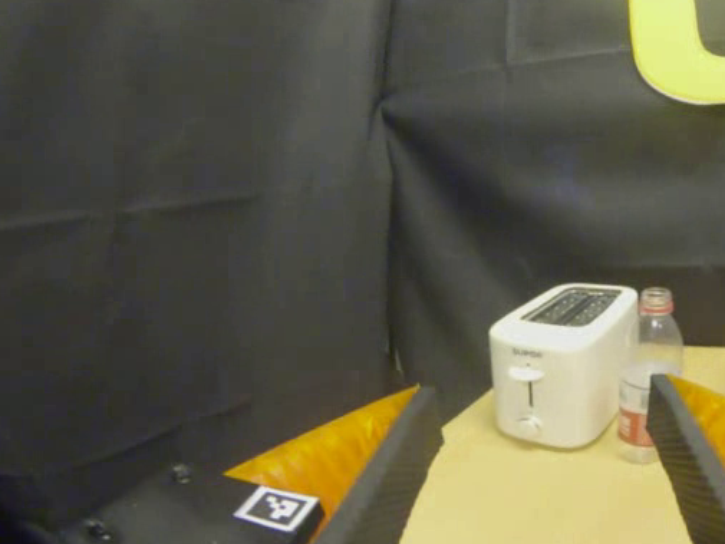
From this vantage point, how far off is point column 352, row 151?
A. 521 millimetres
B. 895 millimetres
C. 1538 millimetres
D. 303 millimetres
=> B
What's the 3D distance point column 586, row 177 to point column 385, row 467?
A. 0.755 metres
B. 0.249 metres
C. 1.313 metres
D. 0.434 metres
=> A
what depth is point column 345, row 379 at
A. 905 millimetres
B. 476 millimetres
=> A
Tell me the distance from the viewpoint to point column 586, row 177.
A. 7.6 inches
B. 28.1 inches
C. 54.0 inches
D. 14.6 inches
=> B
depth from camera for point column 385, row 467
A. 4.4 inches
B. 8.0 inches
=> A
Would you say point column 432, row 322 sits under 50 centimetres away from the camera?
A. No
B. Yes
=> A
